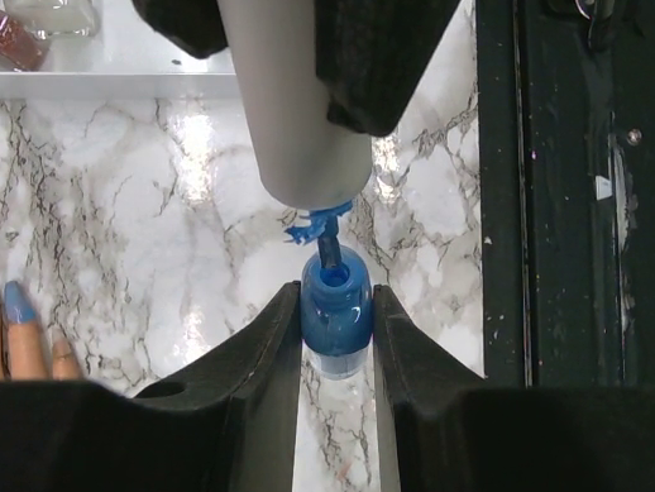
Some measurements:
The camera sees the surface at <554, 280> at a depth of 0.32 meters.
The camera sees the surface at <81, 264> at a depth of 0.28 meters.
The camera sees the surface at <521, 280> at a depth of 0.32 meters.
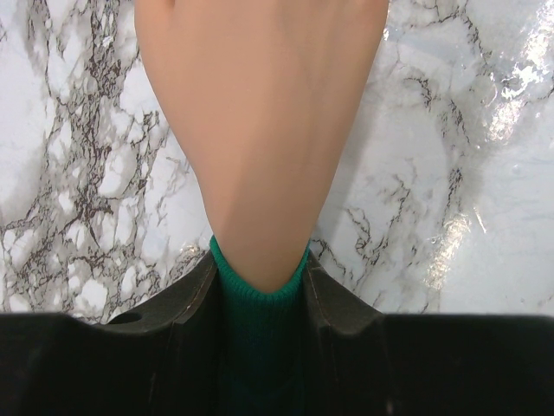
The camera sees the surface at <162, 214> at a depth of 0.22 meters.
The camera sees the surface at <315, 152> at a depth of 0.11 meters.
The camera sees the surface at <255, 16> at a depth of 0.10 meters.
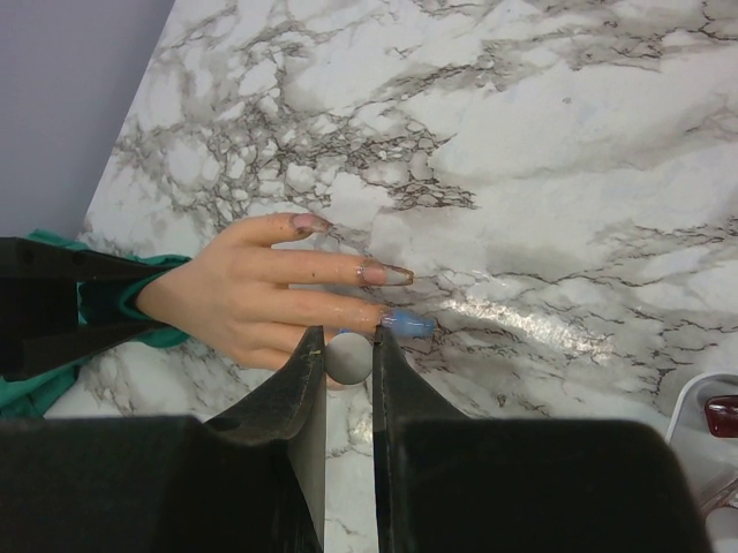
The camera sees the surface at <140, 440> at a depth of 0.04 meters.
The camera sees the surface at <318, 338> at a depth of 0.14 meters.
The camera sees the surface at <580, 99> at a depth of 0.26 meters.
